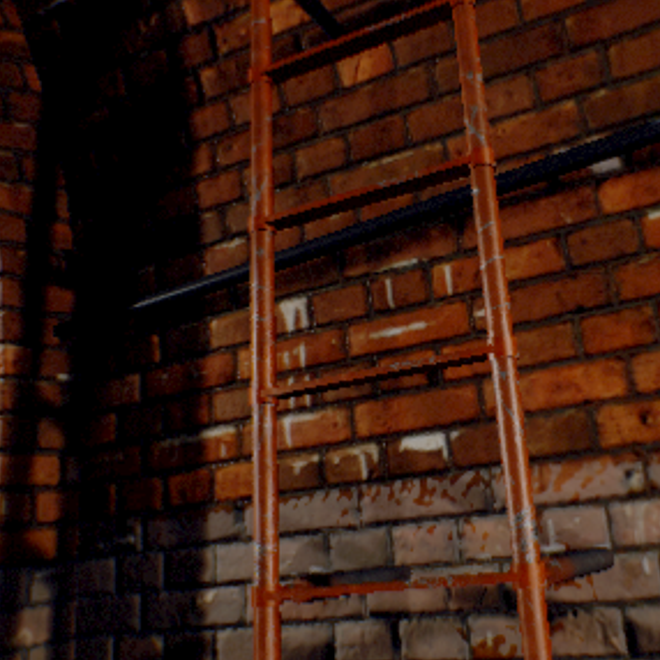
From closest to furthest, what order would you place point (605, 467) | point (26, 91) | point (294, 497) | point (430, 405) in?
point (605, 467) → point (430, 405) → point (294, 497) → point (26, 91)

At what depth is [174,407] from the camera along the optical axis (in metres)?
1.99

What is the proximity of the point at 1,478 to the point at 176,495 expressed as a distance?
0.41 m

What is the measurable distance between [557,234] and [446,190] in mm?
284

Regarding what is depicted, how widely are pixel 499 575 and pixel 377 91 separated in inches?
46.8

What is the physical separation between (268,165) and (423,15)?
0.39 metres

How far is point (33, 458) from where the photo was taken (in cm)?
202

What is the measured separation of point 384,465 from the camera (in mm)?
1635

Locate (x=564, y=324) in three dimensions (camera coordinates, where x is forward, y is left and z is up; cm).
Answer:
(146, -49, 1)

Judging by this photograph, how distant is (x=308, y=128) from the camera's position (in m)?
1.84

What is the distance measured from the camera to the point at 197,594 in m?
1.85

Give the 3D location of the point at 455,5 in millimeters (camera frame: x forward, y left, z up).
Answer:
(1229, -221, 558)

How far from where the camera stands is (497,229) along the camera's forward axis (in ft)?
3.62

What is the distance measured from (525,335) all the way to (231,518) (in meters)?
0.83

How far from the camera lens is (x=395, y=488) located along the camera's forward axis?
1611mm

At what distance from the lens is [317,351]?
5.84ft

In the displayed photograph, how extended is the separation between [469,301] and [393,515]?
491 millimetres

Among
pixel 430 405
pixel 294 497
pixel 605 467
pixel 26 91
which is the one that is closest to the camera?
pixel 605 467

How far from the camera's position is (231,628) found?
69.8 inches

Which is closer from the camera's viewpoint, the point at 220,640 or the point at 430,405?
the point at 430,405

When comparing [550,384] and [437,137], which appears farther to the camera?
[437,137]

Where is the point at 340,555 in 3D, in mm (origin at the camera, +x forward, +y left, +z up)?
(1656, -36, -491)
